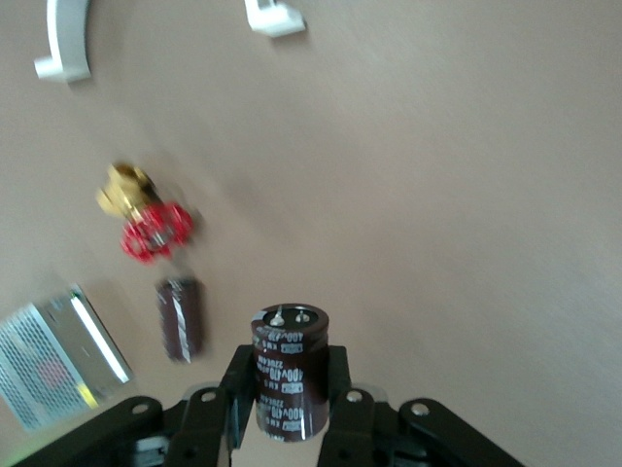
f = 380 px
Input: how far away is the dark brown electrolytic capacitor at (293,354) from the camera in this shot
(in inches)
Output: 5.3
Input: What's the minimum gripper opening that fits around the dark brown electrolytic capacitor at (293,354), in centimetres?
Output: 2.7
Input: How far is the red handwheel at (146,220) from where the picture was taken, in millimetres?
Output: 254
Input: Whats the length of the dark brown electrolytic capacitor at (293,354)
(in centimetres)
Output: 5.2
